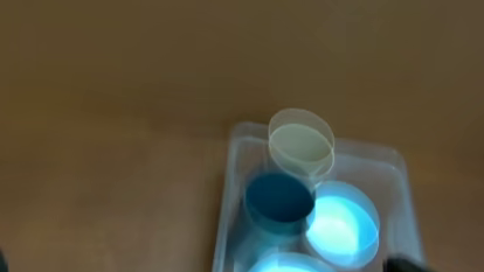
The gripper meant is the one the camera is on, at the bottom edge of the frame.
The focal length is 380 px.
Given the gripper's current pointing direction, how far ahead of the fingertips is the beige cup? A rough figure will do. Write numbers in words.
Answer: Three hundred ninety-two millimetres.
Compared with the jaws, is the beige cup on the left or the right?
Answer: Right.
